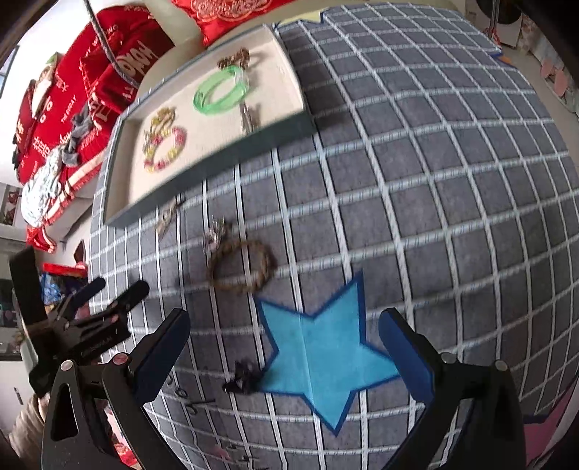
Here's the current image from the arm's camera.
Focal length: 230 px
How far does the camera sit from the blue star at pixel (x=319, y=352)? Report lengths in cm. A rough figure will do.
The depth is 15 cm.

pixel (x=187, y=268) vs pixel (x=360, y=385), which is further away
Pixel (x=187, y=268) is farther.

Please tell me the depth of pixel (x=326, y=239) as seen from the camera. Report lengths in cm. A rough figure will do.
I'd say 16 cm.

Could you estimate how far pixel (x=192, y=321) is from the camera? Report lengths in cm. A rough figure will do.
19 cm.

Depth to pixel (x=212, y=420), please. Report lengths in cm. A rough figure will do.
Looks like 17 cm.

Give the depth of pixel (x=267, y=434) relative to the camera. Report lengths in cm. A rough figure will do.
About 15 cm.

Has pixel (x=314, y=394) got more than 5.9 cm of space between it and the camera? Return a boolean.
True

